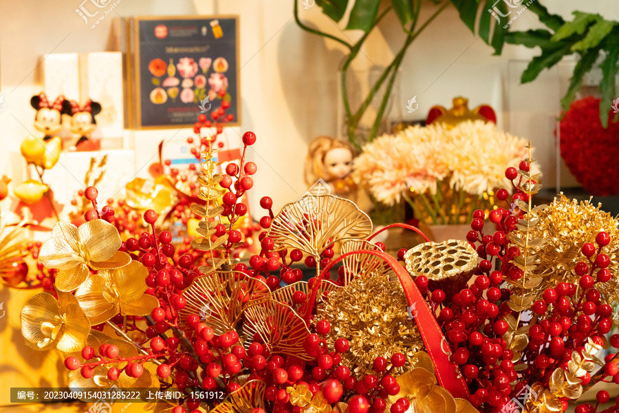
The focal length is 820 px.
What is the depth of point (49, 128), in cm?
108.9
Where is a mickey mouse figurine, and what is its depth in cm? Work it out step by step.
Position in the image: (84, 122)
Edges: (82, 150), (88, 99)
Size in pixels = sqrt((88 - 82)**2 + (150 - 99)**2) = 51 px
True size ~ 6.8 cm
Depth = focal length * true size / size in pixels = 820 * 6.8 / 51 = 109.3 cm
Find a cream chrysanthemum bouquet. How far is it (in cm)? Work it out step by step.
Position in the image: (439, 168)
Edges: (353, 175), (526, 156)
Size in pixels = sqrt((526 - 353)**2 + (175 - 156)**2) = 174 px
True size ~ 21.3 cm
Depth = focal length * true size / size in pixels = 820 * 21.3 / 174 = 100.4 cm
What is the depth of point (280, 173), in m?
1.239
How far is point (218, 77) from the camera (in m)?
1.151
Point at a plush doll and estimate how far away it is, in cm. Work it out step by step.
Position in the image: (330, 165)
Edges: (315, 138), (348, 197)
Size in pixels = sqrt((348 - 315)**2 + (197 - 138)**2) = 68 px
True size ~ 10.1 cm
Depth = focal length * true size / size in pixels = 820 * 10.1 / 68 = 121.8 cm
